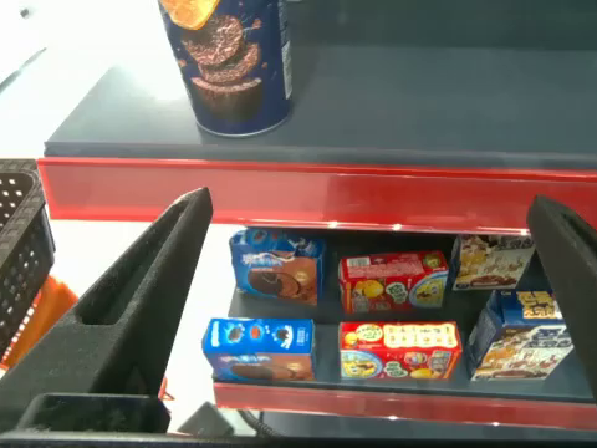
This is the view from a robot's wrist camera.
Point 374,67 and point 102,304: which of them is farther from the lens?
Point 374,67 lies farther out.

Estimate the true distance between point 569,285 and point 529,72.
roughly 9.5 inches

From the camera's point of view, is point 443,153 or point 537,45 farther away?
Point 537,45, it's more distant.

